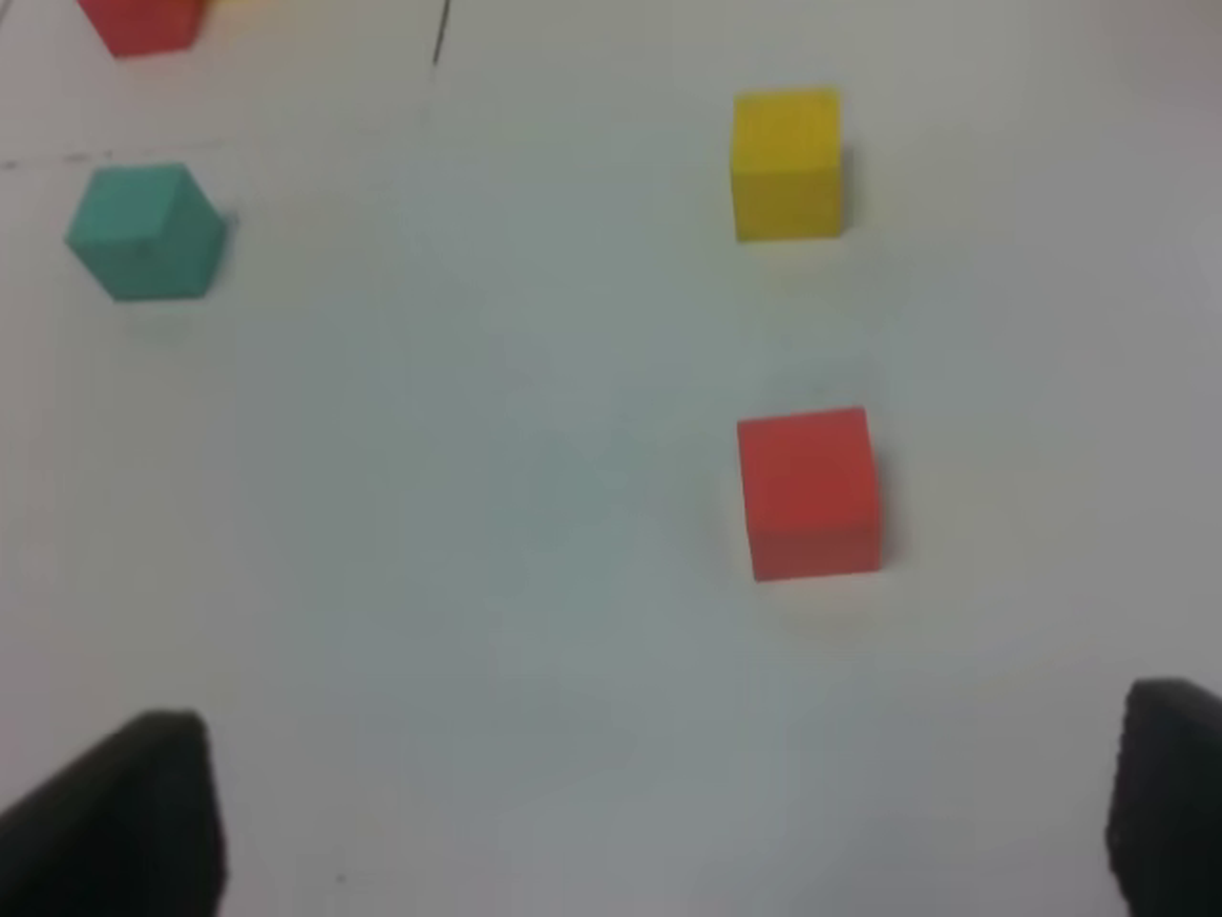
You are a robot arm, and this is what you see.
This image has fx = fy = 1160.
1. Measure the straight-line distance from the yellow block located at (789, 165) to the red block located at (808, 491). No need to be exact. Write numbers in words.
One hundred thirty-six millimetres.
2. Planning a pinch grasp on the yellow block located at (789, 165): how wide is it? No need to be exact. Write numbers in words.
Thirty-nine millimetres.
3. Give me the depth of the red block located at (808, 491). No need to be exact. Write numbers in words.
Three hundred fifty-two millimetres.
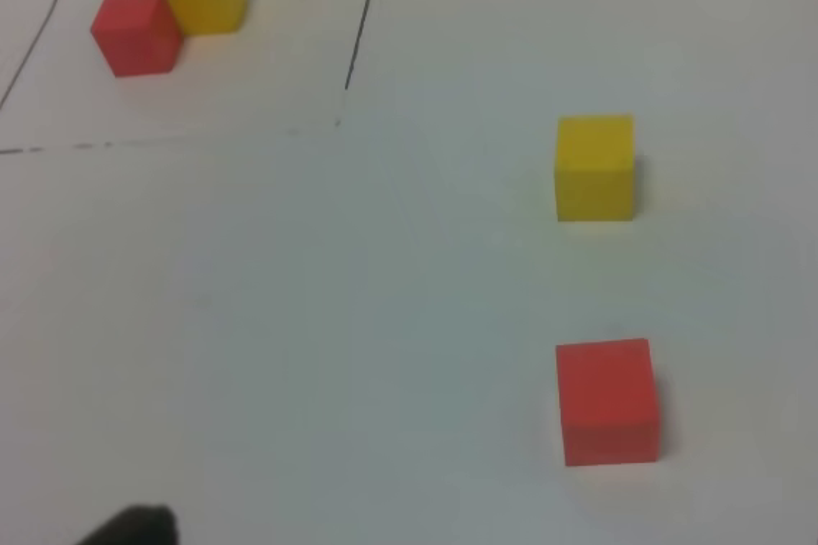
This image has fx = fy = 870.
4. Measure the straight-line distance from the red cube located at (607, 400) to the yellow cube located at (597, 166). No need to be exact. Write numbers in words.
One hundred thirty-seven millimetres.
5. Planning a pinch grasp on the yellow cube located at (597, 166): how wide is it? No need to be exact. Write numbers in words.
Forty millimetres.
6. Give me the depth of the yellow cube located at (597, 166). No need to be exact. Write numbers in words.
Four hundred forty-six millimetres.
